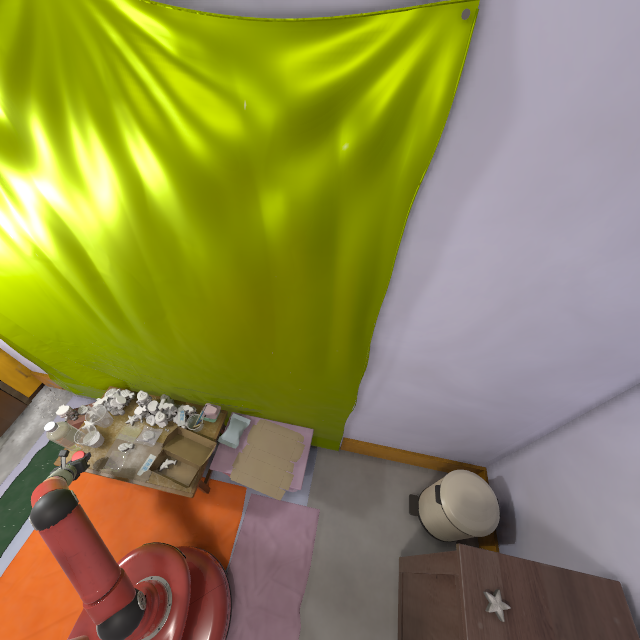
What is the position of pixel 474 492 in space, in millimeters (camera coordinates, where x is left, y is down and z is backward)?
(-666, 743, -1277)

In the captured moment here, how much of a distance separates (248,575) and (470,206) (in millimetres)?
1719

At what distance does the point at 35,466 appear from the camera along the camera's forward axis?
63.46 inches

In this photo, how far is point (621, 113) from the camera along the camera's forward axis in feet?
1.406

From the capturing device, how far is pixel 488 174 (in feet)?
1.709

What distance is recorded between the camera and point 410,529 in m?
1.505

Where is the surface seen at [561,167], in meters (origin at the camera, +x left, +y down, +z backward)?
(-0.401, -0.253, -0.492)

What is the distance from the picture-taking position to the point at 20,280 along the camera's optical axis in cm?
103.6

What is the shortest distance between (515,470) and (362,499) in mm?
752

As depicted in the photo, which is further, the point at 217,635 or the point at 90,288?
the point at 217,635

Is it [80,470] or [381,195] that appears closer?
[381,195]

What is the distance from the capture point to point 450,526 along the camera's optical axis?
1.270m

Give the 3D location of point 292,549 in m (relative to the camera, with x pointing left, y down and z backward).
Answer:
(0.133, 1.108, -1.431)

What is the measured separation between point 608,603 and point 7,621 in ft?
7.109

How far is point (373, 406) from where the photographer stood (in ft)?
4.196

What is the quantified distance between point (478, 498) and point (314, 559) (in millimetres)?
812

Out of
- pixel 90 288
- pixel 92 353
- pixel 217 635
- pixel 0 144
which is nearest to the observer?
pixel 0 144

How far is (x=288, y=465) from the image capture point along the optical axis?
4.637 feet

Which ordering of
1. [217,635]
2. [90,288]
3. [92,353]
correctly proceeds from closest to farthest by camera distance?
[90,288], [217,635], [92,353]

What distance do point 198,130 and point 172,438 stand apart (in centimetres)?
136.9

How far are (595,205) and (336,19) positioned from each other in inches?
20.60

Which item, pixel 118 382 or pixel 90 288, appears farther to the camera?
pixel 118 382

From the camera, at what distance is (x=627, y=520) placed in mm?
814
